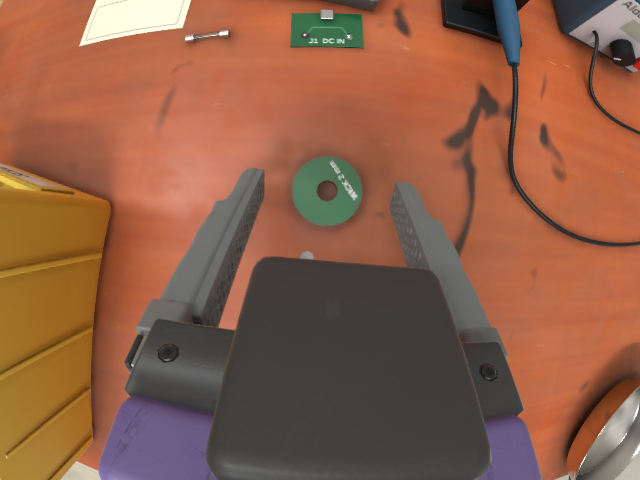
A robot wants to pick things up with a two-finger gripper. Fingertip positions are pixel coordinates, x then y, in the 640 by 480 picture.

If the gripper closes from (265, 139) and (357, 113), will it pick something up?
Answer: No

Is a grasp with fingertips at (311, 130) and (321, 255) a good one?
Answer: Yes

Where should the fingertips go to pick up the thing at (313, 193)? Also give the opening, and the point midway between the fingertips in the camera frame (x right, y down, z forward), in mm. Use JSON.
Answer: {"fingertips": [[280, 168], [373, 214]], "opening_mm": 64, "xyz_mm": [4, -30, 194]}

